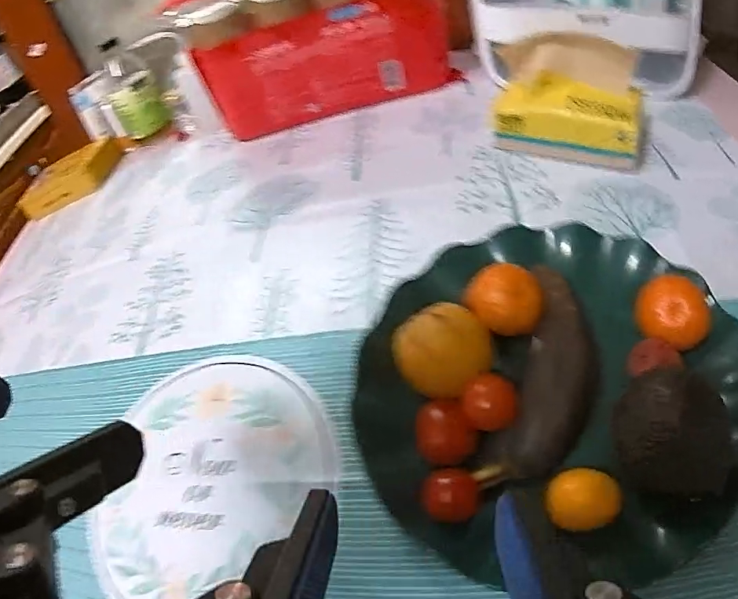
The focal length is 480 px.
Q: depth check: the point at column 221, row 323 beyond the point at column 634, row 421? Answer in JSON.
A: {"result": true}
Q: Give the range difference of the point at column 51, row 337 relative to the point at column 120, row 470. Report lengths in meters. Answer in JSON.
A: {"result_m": 0.32}
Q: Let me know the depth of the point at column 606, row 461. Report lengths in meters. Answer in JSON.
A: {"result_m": 0.22}
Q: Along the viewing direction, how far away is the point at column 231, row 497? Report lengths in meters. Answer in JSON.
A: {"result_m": 0.27}
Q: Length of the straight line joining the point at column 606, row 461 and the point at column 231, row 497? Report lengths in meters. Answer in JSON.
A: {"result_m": 0.22}
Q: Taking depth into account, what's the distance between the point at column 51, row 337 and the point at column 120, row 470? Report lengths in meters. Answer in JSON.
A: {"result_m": 0.42}
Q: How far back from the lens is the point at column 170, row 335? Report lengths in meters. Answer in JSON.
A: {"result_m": 0.38}
